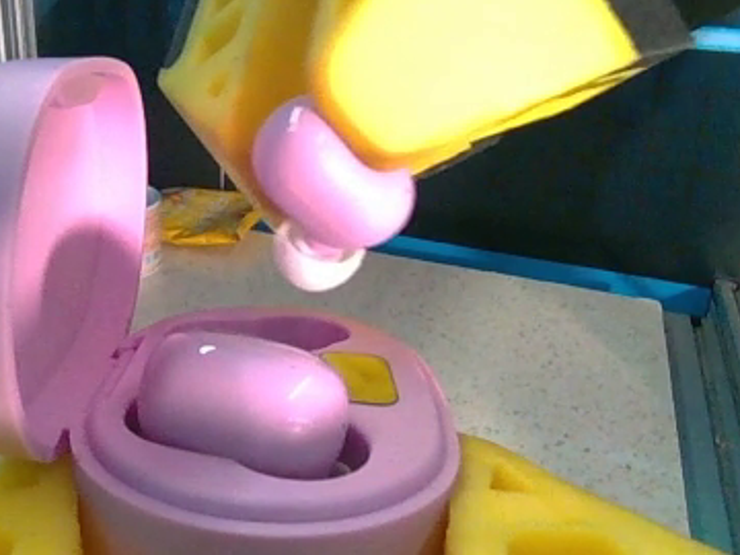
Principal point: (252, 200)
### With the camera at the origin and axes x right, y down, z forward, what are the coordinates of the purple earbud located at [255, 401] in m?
0.000, 0.018, 0.071

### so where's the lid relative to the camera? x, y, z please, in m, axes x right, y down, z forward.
-0.023, -0.004, 0.097

